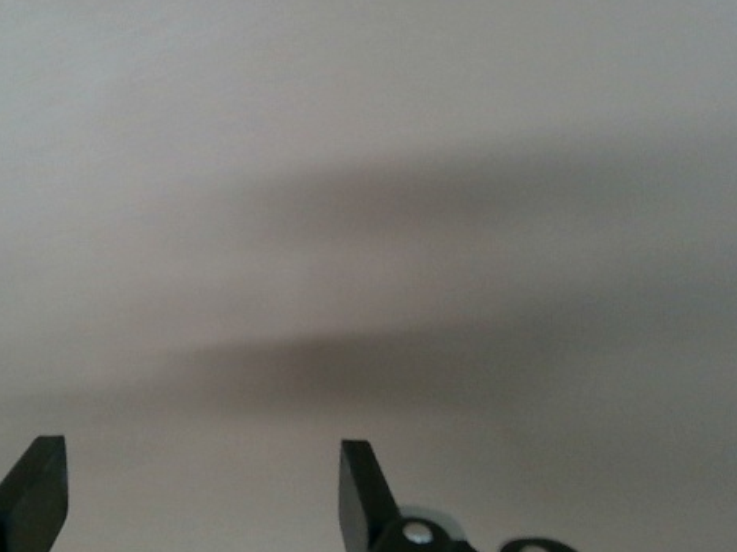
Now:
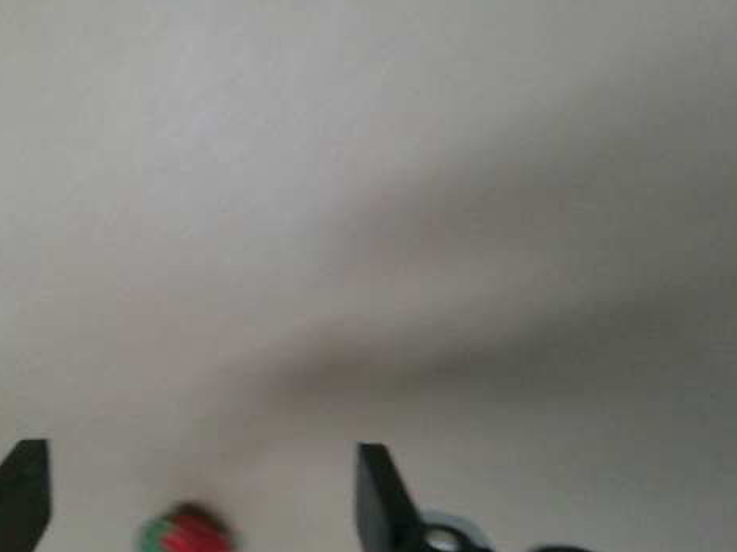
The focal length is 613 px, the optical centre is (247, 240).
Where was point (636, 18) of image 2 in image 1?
[281, 340]
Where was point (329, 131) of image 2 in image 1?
[44, 342]
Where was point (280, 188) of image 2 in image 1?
out of view
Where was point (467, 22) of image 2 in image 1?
[167, 301]
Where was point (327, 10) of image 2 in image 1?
[64, 251]
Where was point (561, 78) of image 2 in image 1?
[222, 363]
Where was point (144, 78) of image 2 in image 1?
out of view
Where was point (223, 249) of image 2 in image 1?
out of view
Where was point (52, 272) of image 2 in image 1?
out of view
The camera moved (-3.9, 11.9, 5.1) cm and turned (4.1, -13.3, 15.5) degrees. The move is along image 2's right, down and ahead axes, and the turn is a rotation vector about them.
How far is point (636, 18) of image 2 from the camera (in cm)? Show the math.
In image 1: (281, 340)
Lens distortion: small
Corrected for the turn = (281, 340) rotated by (-4.1, 13.3, -15.5) degrees = (462, 358)
Shift in y = 358 - 18 = 340 px
Pixels from centre = 358 - 240 = 118 px
Depth = (focal length · move down - pixels from centre · move ahead) / shift = (613 · 11.9 - 118 · 5.1) / 340 = (7294.7 - 601.8) / 340 = 6692.9 / 340 = 19.7 cm
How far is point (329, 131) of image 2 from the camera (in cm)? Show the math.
In image 1: (44, 342)
Lens distortion: small
Corrected for the turn = (44, 342) rotated by (-4.1, 13.3, -15.5) degrees = (228, 413)
Shift in y = 413 - 131 = 282 px
Pixels from centre = 413 - 240 = 173 px
Depth = (focal length · move down - pixels from centre · move ahead) / shift = (613 · 11.9 - 173 · 5.1) / 282 = (7294.7 - 882.3) / 282 = 6412.4 / 282 = 22.7 cm
